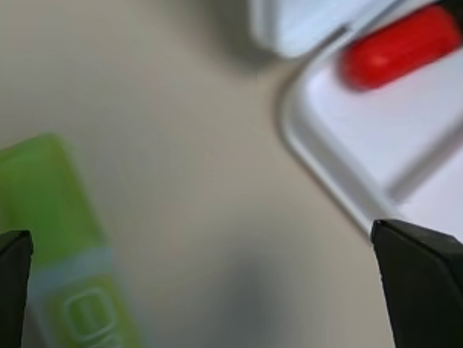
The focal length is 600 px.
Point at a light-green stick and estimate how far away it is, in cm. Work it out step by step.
Pixel: (83, 315)
Endpoints: (43, 333), (124, 299)
Span in pixels = sqrt((124 - 43)^2 + (333 - 299)^2) = 88 px
Physical span ≈ 2.3 cm
Depth = focal length * physical span / span in pixels = 600 * 2.3 / 88 = 15.7 cm
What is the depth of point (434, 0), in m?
0.198
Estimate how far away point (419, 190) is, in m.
0.189
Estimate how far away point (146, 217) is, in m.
0.172
